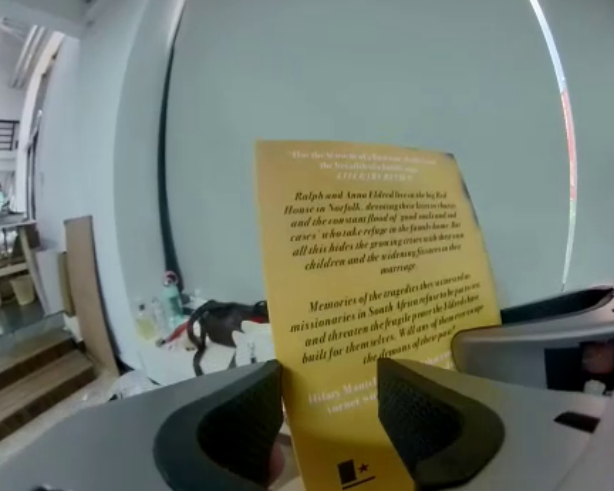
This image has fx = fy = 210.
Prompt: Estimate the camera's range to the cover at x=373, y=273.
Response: 109 mm.

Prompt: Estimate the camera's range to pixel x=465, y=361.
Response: 93 mm.

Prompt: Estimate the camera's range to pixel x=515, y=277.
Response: 514 mm.

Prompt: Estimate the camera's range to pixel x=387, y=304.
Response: 106 mm.

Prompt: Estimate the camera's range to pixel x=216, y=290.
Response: 1000 mm.

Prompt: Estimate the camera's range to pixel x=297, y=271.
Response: 106 mm.

